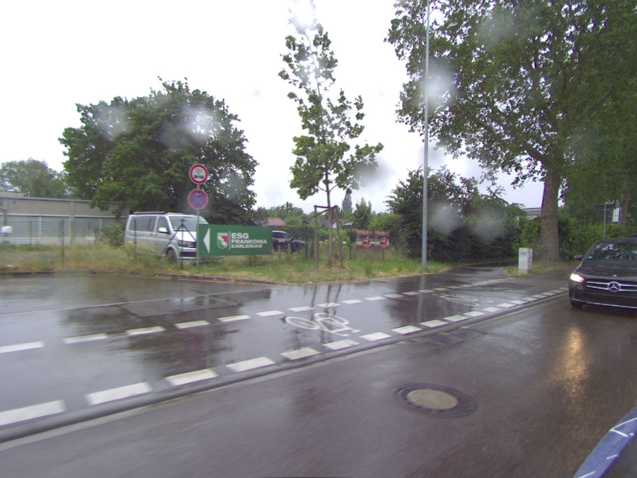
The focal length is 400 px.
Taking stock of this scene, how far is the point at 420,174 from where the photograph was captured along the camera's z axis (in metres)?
20.6

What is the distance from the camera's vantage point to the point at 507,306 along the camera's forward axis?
8499 mm

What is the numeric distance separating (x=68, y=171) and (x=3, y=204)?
13.3 m

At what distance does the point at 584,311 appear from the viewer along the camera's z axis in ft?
27.2

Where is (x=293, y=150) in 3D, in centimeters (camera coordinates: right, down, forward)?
(-84, -286, 1323)

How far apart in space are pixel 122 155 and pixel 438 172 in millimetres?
26623

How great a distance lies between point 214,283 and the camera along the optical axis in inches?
401

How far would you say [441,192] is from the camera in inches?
880

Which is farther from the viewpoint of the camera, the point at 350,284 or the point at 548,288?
the point at 548,288

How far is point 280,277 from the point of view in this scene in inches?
426

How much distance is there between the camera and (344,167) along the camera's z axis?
1310 centimetres

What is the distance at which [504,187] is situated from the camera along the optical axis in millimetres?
53929

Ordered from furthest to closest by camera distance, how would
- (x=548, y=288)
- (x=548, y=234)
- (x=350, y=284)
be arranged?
(x=548, y=234), (x=548, y=288), (x=350, y=284)

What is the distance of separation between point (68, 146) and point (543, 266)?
48.8 m

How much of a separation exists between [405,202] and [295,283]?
11.6 meters

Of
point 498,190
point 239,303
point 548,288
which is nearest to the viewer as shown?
point 548,288

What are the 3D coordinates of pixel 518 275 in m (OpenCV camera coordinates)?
(7.34, 1.29, 14.81)

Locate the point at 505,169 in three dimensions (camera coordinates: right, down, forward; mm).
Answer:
(8222, -2938, 17691)

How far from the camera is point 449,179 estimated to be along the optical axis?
2252 centimetres

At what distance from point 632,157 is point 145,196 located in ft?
119

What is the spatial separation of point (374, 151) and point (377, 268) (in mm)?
3857

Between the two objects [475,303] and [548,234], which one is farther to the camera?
[548,234]

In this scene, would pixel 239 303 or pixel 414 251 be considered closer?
pixel 239 303
